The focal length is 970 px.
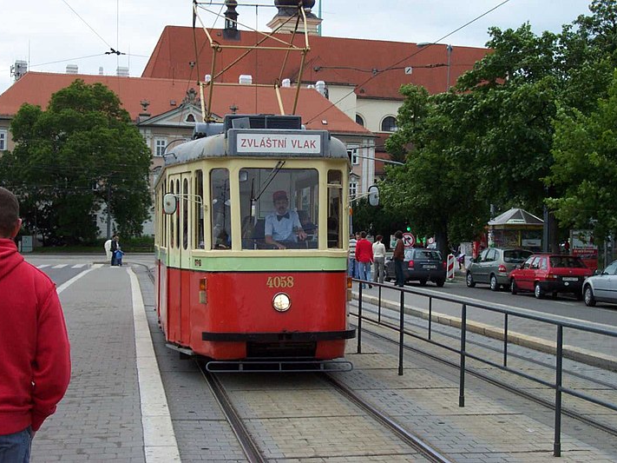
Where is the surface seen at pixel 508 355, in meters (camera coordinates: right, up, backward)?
(1.87, -1.16, -9.06)

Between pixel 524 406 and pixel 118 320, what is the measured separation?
10133 mm

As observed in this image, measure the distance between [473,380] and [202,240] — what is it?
11.7ft

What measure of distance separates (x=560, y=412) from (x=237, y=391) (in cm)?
370

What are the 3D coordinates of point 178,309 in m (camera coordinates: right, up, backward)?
(-1.48, -0.89, -10.98)

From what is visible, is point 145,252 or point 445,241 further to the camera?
point 145,252

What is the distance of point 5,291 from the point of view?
3.55 meters

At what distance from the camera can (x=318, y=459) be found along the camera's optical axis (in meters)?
6.95

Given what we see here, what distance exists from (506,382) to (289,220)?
284cm

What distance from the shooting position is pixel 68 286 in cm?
2925

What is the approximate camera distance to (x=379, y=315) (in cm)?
1307

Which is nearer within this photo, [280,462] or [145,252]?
[280,462]

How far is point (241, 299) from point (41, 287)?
6211 millimetres

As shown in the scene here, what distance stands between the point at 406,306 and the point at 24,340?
8250mm

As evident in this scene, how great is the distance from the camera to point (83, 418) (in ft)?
27.3

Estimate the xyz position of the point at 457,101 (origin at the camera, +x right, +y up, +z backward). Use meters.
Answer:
(5.70, 4.97, -36.89)

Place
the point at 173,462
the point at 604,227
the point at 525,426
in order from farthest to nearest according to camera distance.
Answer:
1. the point at 604,227
2. the point at 525,426
3. the point at 173,462

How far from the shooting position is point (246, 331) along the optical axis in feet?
32.0

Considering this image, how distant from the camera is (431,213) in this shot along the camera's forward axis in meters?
48.3

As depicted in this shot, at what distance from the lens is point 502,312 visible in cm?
911

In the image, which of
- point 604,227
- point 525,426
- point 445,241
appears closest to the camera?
point 525,426

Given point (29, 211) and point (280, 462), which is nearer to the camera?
point (280, 462)

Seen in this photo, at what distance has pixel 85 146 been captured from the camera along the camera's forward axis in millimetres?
72088
